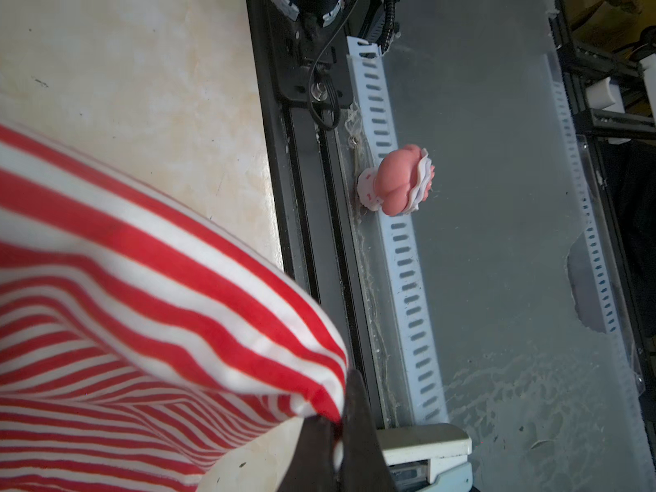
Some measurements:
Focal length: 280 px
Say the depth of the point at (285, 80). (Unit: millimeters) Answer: It's roughly 227 mm from the lens.
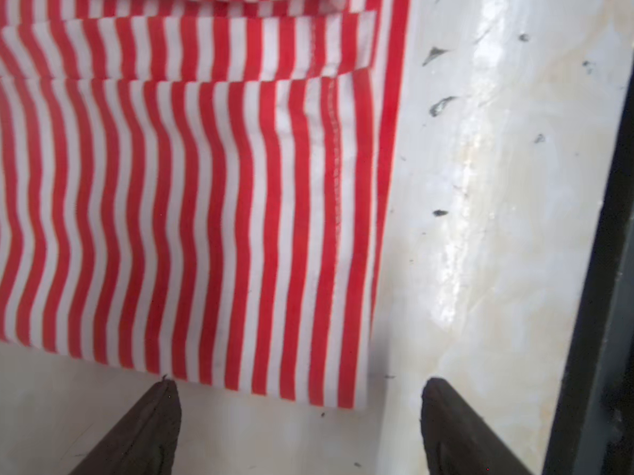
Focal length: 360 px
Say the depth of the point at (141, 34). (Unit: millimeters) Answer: It's roughly 107 mm from the lens.
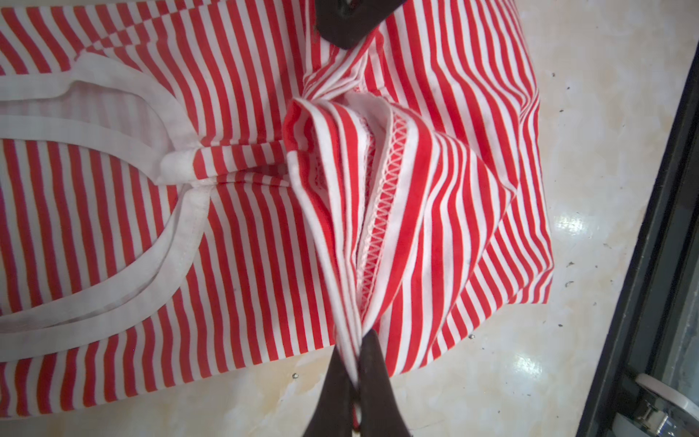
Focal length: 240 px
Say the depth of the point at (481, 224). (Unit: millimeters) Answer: It's roughly 140 mm from the lens.
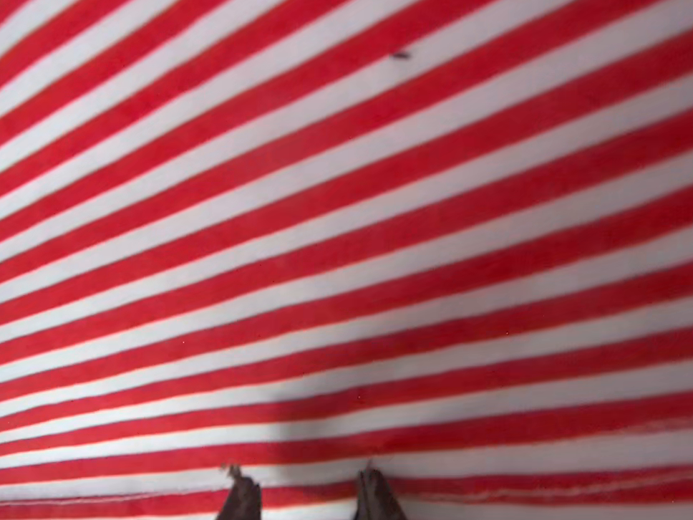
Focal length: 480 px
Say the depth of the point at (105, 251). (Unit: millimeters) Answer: It's roughly 104 mm from the lens.
